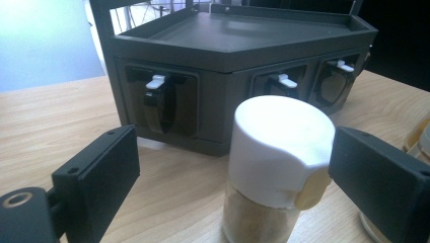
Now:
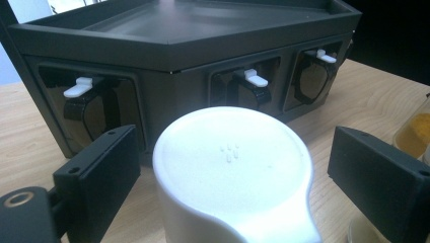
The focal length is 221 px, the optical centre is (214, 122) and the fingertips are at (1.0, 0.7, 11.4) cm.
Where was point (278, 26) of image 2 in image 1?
[306, 40]
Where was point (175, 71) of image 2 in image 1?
[229, 72]
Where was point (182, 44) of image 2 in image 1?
[235, 52]
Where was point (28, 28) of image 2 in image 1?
[123, 38]
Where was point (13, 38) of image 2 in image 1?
[111, 45]
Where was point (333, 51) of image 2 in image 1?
[351, 62]
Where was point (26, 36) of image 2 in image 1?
[121, 44]
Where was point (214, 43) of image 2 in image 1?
[258, 52]
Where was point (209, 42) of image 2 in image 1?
[254, 51]
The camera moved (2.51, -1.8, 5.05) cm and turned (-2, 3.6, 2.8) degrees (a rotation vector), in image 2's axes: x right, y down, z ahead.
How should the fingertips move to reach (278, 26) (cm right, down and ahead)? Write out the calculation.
Same point in image 1: (306, 40)
Lens distortion: small
With the camera's turn undone = (306, 40) rotated by (2, -3.6, -2.8) degrees = (287, 29)
Parallax in x = 287 − 278 = 9 px, too small to triangulate
Depth by eye ≈ 18.7 cm
Right of the camera = (x − centre x) × depth / focal length = (278 − 214) × 18.7 / 221 = 5.4 cm
Down from the camera = (y − centre y) × depth / focal length = (26 − 122) × 18.7 / 221 = -8.1 cm
From the fingertips = (right, down, depth) − fingertips = (5.4, -8.1, 18.7) − (1.0, 0.7, 11.4) = (4.4, -8.8, 7.3) cm
Between the fingers? no
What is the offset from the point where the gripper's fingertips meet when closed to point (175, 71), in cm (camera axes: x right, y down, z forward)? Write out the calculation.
Same point in image 1: (229, 72)
Lens distortion: small
With the camera's turn undone = (229, 72) rotated by (2, -3.6, -2.8) degrees = (213, 64)
Parallax in x = 213 − 175 = 38 px
Pixels from centre = 213 − 214 = -1 px
Depth = (focal length × move right − pixels from centre × move ahead) / parallax = (221 × 2.51 − (-1) × 5.05) / 38 = (554.71 − (-5.05)) / 38 = 559.76 / 38 = 14.7 cm
Right of the camera = (x − centre x) × depth / focal length = (175 − 214) × 14.7 / 221 = -2.6 cm
Down from the camera = (y − centre y) × depth / focal length = (71 − 122) × 14.7 / 221 = -3.4 cm
From the fingertips = (right, down, depth) − fingertips = (-2.6, -3.4, 14.7) − (1.0, 0.7, 11.4) = (-3.6, -4.1, 3.3) cm
Between the fingers? no
